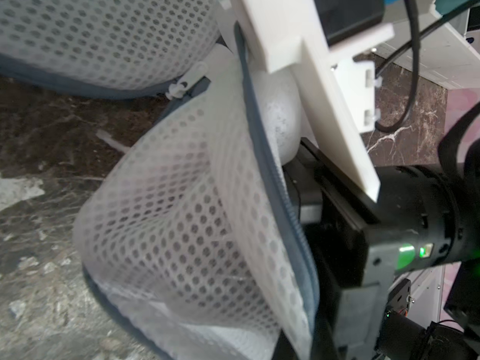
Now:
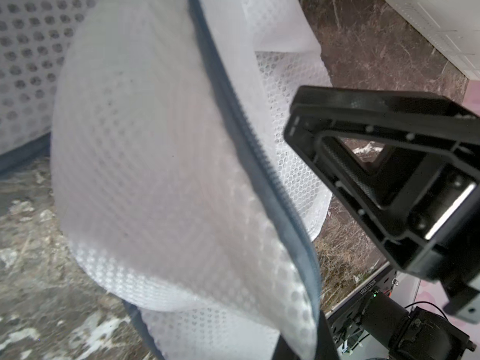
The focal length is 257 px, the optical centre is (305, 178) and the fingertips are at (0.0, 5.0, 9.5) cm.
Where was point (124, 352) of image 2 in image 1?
out of view
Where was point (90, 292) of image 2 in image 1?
[92, 335]
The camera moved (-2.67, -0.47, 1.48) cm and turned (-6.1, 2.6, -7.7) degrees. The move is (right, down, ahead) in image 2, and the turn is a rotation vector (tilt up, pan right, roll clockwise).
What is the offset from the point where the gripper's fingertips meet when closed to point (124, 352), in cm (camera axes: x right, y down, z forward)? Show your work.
Same point in image 1: out of view, so can't triangulate
Depth by eye ~ 16.4 cm
Right of the camera ~ -11.6 cm
Down from the camera ~ 10.4 cm
From the fingertips = (right, down, depth) - fingertips = (-11.6, 10.4, 16.4) - (0.0, 5.0, 9.5) = (-11.6, 5.4, 6.9) cm
Between the fingers? no
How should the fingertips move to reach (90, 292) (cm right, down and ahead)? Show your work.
Same point in image 1: (92, 335)
Lens distortion: small
Without the rotation = (92, 335) rotated by (6.1, -2.6, 7.7) degrees = (66, 275)
Parallax in x = 66 - 90 = -24 px
Pixels from centre = 66 - 305 = -239 px
Depth = (focal length * move right - pixels from centre * move ahead) / parallax = (257 * (-2.67) - (-239) * 1.48) / (-24) = (-686.19 - (-353.72)) / (-24) = -332.47 / (-24) = 13.9 cm
Right of the camera ~ -11.7 cm
Down from the camera ~ 5.7 cm
From the fingertips = (right, down, depth) - fingertips = (-11.7, 5.7, 13.9) - (0.0, 5.0, 9.5) = (-11.7, 0.7, 4.4) cm
Between the fingers? no
